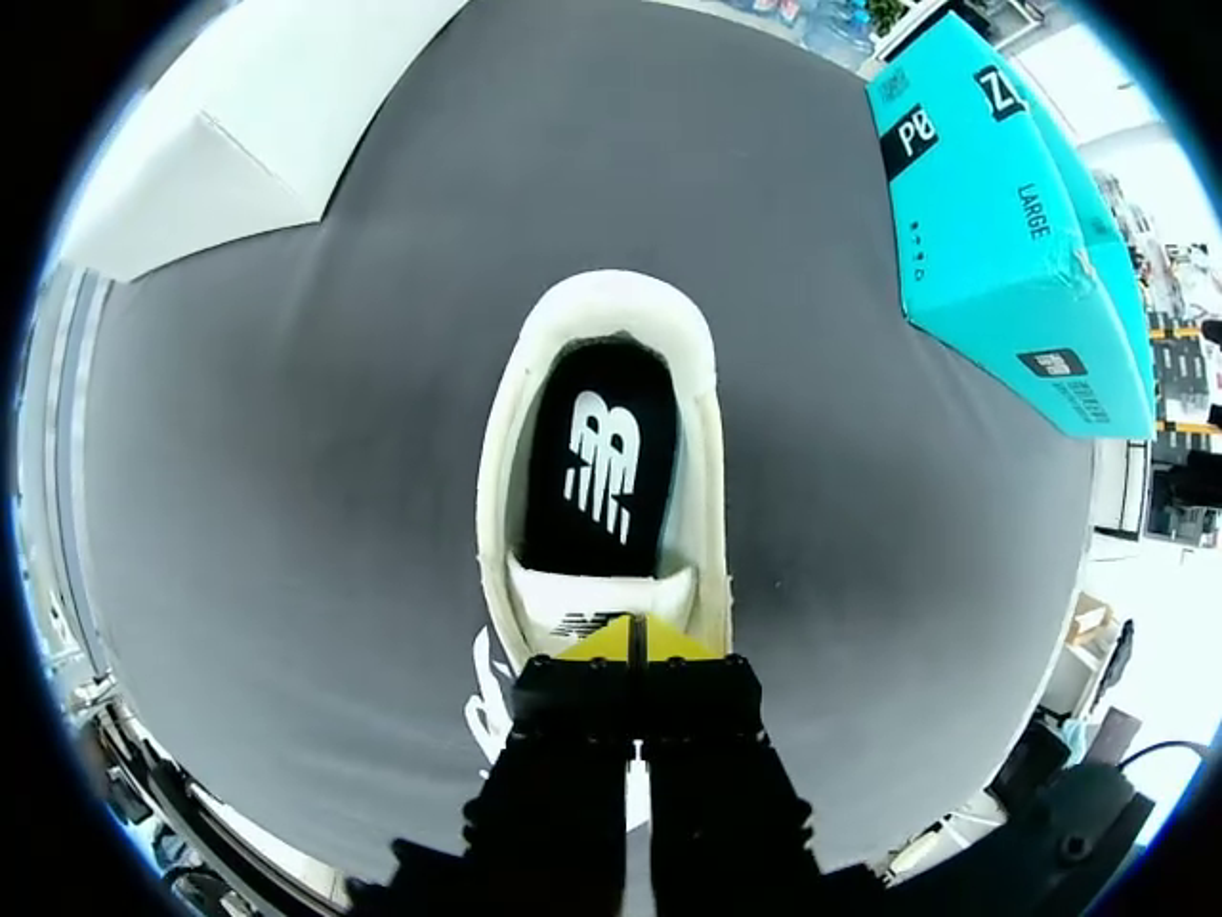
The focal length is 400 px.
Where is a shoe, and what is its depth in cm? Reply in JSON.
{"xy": [600, 491], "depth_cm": 16.3}
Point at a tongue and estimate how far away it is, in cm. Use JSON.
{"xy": [562, 610], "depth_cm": 11.0}
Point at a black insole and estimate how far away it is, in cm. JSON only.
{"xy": [608, 411], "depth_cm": 15.9}
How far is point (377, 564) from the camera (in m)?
0.18
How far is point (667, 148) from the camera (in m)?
0.19
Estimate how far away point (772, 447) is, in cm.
21.2
